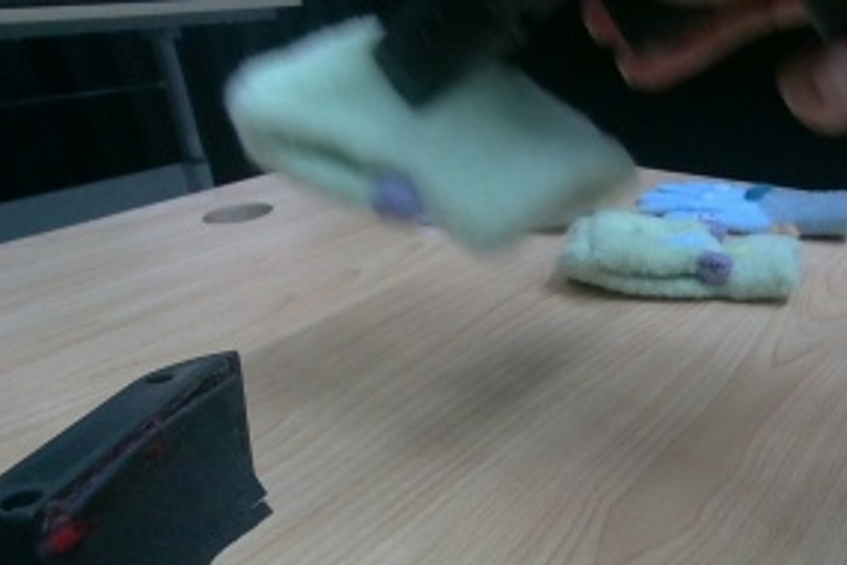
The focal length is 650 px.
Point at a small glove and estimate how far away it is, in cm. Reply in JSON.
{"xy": [652, 257], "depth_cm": 30.3}
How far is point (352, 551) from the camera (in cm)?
17.9
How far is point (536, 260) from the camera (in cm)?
36.1
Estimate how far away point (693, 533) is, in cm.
17.9
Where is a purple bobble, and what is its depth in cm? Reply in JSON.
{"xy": [711, 260], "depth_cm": 30.0}
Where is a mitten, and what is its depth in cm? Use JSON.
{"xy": [488, 162], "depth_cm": 18.2}
